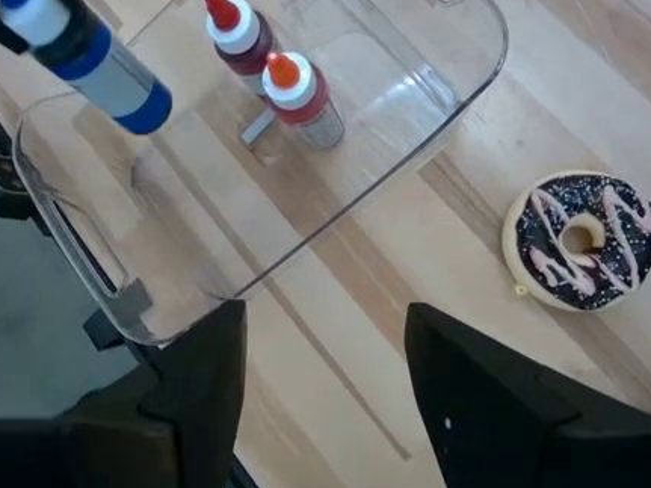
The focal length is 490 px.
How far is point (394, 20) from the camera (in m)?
0.348
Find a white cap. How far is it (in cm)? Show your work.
Position in the image: (236, 40)
Edge pixels: (216, 42), (253, 10)
Apparent size = √((253 - 216)² + (42 - 10)²) = 49 px
Real size ≈ 2.6 cm
Distance from the camera = focal length × real size / apparent size = 490 × 2.6 / 49 = 26.0 cm
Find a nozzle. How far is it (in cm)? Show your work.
Position in the image: (283, 68)
Edge pixels: (268, 57), (294, 84)
Apparent size = √((294 - 268)² + (84 - 57)²) = 37 px
Real size ≈ 1.9 cm
Distance from the camera = focal length × real size / apparent size = 490 × 1.9 / 37 = 25.2 cm
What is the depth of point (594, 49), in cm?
31.3
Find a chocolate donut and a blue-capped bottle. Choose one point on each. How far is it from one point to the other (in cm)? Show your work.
Chocolate donut: at (580, 280), depth ≈ 28.1 cm
Blue-capped bottle: at (77, 49), depth ≈ 21.9 cm
Offset across the image ≈ 28.5 cm
Depth offset = 28.1 - 21.9 = 6.2 cm
Total distance = √(offset across the image² + depth offset²) = √(28.5² + 6.2²) = 29.2 cm
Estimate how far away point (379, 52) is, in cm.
34.9
